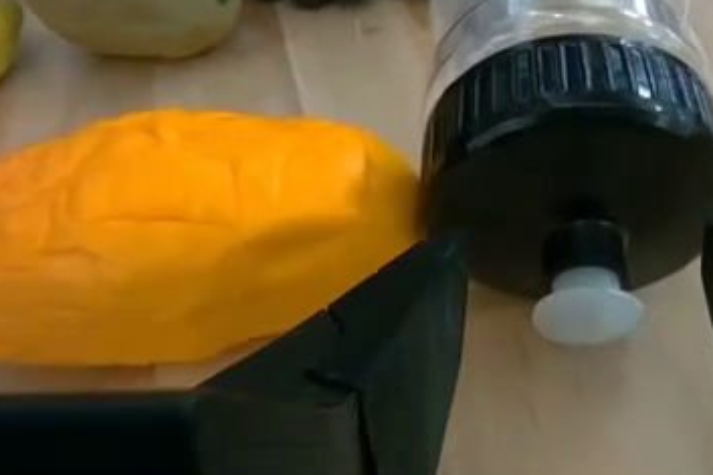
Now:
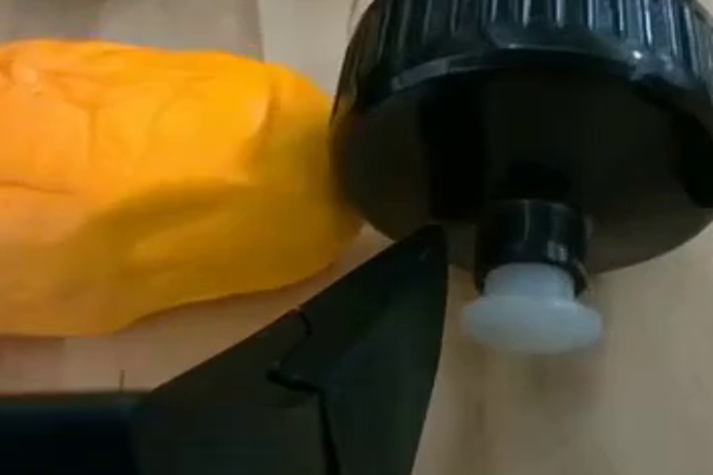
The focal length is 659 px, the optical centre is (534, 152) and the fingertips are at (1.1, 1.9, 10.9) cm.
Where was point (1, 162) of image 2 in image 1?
[163, 203]
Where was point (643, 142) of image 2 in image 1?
[665, 174]
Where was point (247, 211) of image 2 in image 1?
[356, 239]
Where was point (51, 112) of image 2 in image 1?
[200, 163]
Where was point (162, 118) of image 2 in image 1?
[289, 168]
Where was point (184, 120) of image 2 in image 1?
[305, 169]
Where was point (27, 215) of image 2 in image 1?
[187, 243]
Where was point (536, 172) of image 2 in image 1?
[587, 200]
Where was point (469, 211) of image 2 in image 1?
[535, 232]
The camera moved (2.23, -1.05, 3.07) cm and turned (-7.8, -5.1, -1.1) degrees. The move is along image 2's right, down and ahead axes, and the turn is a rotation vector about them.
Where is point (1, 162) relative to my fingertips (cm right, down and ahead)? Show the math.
Same point in image 1: (163, 203)
Lens distortion: small
With the camera's turn undone = (163, 203) rotated by (7.8, 5.1, 1.1) degrees = (237, 107)
Disparity in x = 237 − 1 = 236 px
Pixels from centre = 237 − 534 = -297 px
Depth = (focal length × move right − pixels from centre × move ahead) ÷ disparity = (659 × 2.23 − (-297) × 3.07) ÷ 236 = (1469.57 − (-911.79)) ÷ 236 = 2381.36 ÷ 236 = 10.1 cm
Right of the camera = (x − centre x) × depth ÷ focal length = (1 − 534) × 10.1 ÷ 659 = -8.2 cm
Down from the camera = (y − centre y) × depth ÷ focal length = (162 − 152) × 10.1 ÷ 659 = 0.2 cm
Offset = (right, down, depth) − fingertips = (-8.2, 0.2, 10.1) − (1.1, 1.9, 10.9) = (-9.3, -1.7, -0.8) cm
Between the fingers? no
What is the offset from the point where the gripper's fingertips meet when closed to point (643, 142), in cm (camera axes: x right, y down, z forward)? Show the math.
Same point in image 1: (665, 174)
Lens distortion: small
With the camera's turn undone = (665, 174) rotated by (7.8, 5.1, 1.1) degrees = (728, 87)
Disparity in x = 728 − 643 = 85 px
Pixels from centre = 728 − 534 = 194 px
Depth = (focal length × move right − pixels from centre × move ahead) ÷ disparity = (659 × 2.23 − 194 × 3.07) ÷ 85 = (1469.57 − 595.58) ÷ 85 = 873.99 ÷ 85 = 10.3 cm
Right of the camera = (x − centre x) × depth ÷ focal length = (643 − 534) × 10.3 ÷ 659 = 1.7 cm
Down from the camera = (y − centre y) × depth ÷ focal length = (142 − 152) × 10.3 ÷ 659 = -0.2 cm
Offset = (right, down, depth) − fingertips = (1.7, -0.2, 10.3) − (1.1, 1.9, 10.9) = (0.6, -2.1, -0.6) cm
Between the fingers? no
